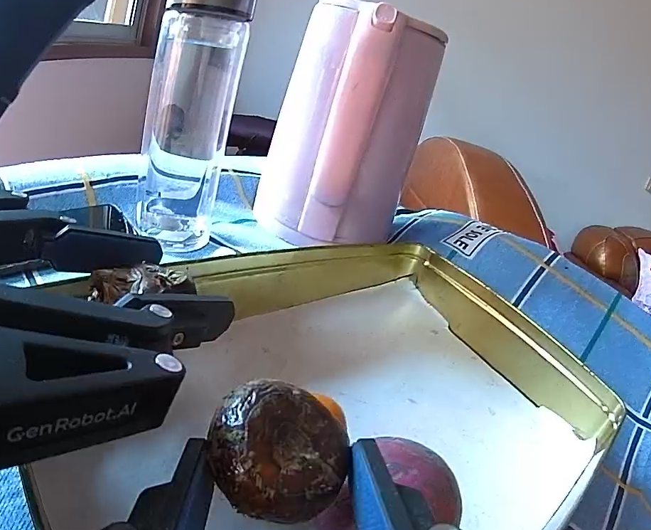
the point at [94, 169] depth from viewpoint: 37cm.
the point at [480, 0] depth from viewpoint: 199cm.
the point at [506, 460] depth from viewpoint: 21cm.
the point at [422, 95] depth from viewpoint: 36cm.
the point at [354, 419] depth from viewpoint: 21cm.
the point at [37, 240] depth from viewpoint: 14cm.
the point at [327, 265] distance from viewpoint: 28cm.
